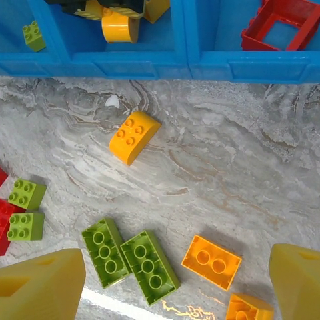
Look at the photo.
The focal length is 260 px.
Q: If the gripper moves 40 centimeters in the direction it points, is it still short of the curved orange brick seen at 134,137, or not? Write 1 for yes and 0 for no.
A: 0
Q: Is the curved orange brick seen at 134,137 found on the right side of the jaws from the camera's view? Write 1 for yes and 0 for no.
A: 0
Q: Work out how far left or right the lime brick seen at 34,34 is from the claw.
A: Left: 20.3 centimeters.
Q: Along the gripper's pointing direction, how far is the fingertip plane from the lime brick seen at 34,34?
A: 35.0 centimeters.
